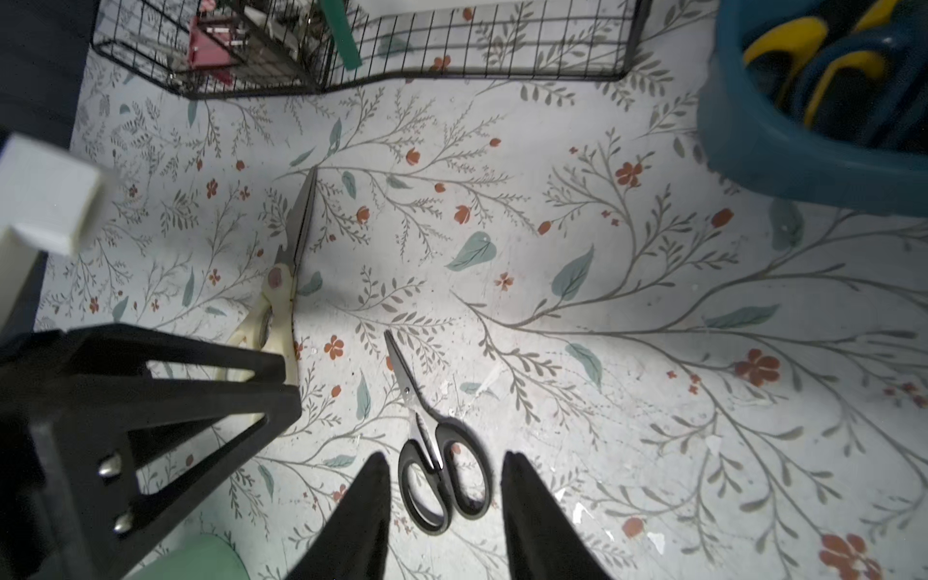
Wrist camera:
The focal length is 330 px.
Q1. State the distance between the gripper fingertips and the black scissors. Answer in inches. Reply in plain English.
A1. Around 5 inches to the black scissors.

